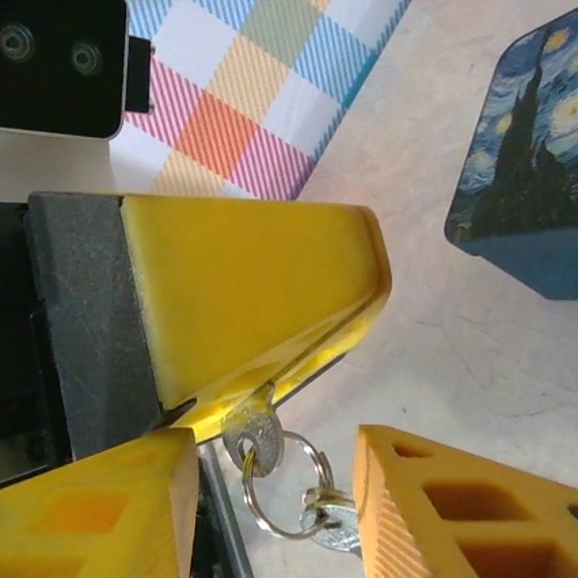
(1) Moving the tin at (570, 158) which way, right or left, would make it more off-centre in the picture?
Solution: Right
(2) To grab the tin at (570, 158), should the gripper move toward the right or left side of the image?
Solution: Right
